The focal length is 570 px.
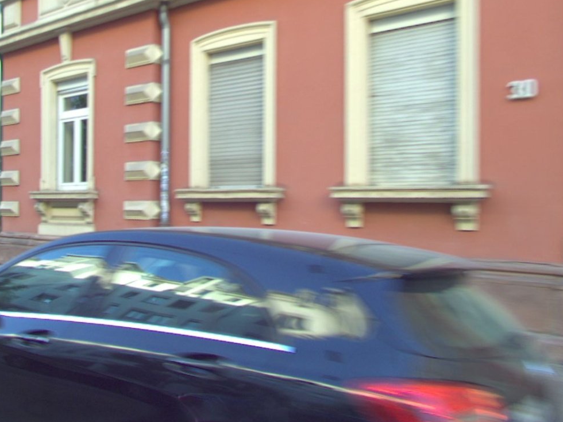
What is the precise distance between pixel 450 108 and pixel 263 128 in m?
2.18

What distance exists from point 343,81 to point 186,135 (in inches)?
90.4

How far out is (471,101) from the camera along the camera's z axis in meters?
5.89

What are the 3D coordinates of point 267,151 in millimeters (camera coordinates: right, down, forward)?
(-176, -703, 7052)

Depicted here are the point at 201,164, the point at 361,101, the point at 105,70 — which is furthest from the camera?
the point at 105,70

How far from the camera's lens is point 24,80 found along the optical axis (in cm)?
925

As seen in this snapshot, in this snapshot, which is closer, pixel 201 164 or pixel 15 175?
pixel 201 164

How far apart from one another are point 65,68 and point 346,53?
474 cm

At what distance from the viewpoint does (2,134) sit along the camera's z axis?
9.92 metres

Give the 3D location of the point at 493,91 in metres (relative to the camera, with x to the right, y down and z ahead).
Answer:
(1.93, -1.09, 5.74)

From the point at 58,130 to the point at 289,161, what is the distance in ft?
14.6

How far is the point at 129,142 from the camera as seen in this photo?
8009mm

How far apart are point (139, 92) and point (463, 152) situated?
4292mm

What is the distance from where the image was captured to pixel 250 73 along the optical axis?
24.0ft

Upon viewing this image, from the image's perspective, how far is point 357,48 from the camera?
6.49 meters

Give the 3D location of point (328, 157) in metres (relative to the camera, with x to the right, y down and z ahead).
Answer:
(0.51, -0.59, 6.65)

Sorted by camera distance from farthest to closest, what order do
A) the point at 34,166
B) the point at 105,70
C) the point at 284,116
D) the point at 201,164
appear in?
the point at 34,166, the point at 105,70, the point at 201,164, the point at 284,116

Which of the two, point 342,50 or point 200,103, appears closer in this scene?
point 342,50

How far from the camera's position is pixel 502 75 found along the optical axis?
5.74 meters

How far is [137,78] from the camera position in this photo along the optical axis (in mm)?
7867

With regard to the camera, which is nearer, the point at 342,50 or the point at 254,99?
the point at 342,50

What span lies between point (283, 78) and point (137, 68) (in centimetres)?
230

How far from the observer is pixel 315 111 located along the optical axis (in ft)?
22.1
